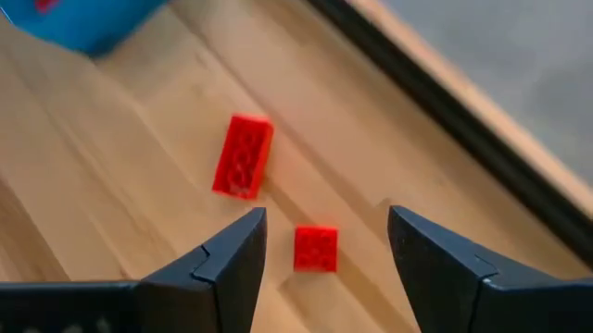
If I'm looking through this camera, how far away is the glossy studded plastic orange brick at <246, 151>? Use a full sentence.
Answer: From the lens, the glossy studded plastic orange brick at <246, 151> is about 23.7 cm away.
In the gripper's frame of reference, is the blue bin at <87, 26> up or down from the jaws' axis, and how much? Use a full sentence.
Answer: Looking through the wrist camera, the vertical separation between the gripper's forward line and the blue bin is 8.0 cm up.
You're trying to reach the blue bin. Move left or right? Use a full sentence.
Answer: Compared with the jaws, the blue bin is off to the left.
